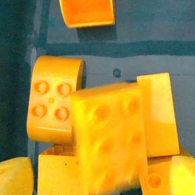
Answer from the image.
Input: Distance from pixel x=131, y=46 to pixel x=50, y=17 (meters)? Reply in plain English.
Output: The distance from pixel x=50, y=17 to pixel x=131, y=46 is 0.066 m.
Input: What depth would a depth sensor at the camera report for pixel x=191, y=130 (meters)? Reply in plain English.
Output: The range from the camera to pixel x=191, y=130 is 0.177 m.
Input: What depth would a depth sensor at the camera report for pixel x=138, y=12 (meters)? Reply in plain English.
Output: The depth of pixel x=138, y=12 is 0.181 m.
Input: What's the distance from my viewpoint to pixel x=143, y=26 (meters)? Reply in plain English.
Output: Measured from the camera, pixel x=143, y=26 is 0.181 m away.
